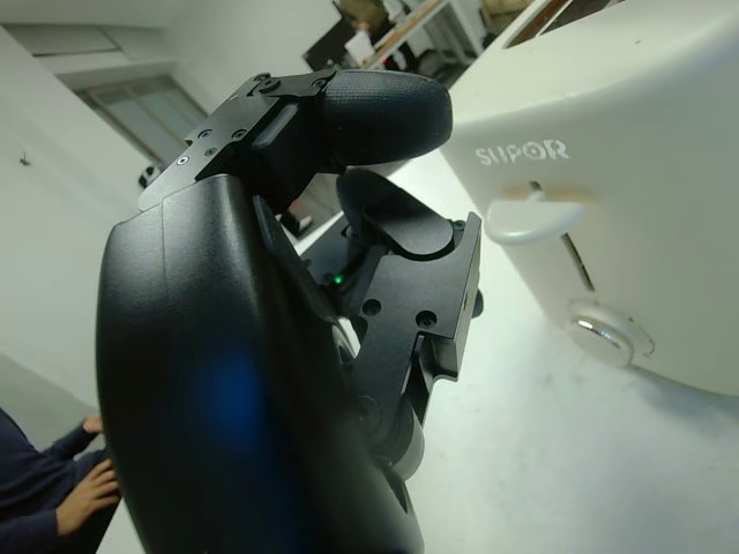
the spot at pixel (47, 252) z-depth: 2.15 metres
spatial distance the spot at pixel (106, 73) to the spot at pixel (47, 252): 1.95 metres
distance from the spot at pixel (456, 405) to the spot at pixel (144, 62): 4.41 metres
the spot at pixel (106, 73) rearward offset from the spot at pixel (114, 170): 0.47 metres
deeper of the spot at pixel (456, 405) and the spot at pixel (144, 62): the spot at pixel (144, 62)
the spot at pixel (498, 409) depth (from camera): 0.21 metres
